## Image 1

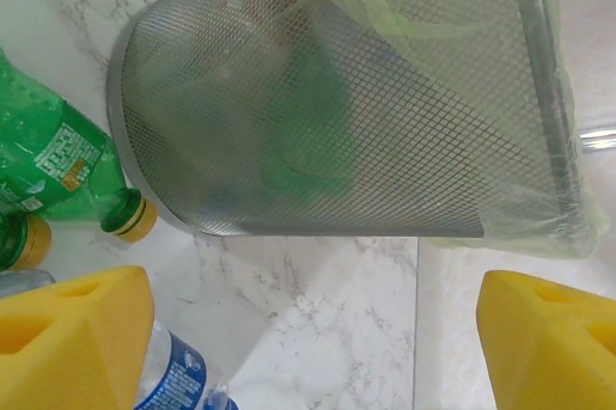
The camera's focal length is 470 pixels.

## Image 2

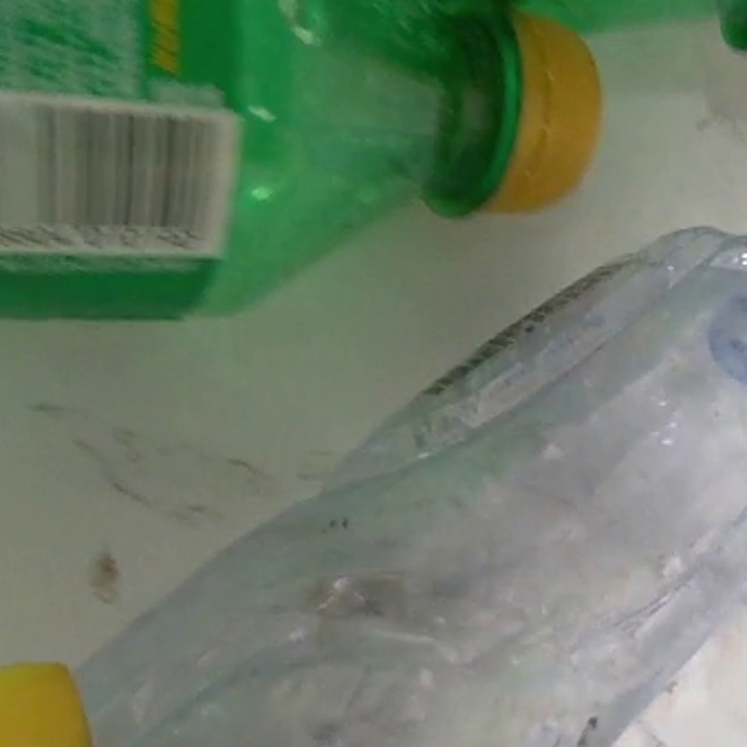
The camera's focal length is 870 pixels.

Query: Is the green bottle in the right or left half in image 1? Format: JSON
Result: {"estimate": "left"}
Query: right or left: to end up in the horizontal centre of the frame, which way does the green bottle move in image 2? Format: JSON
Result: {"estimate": "right"}
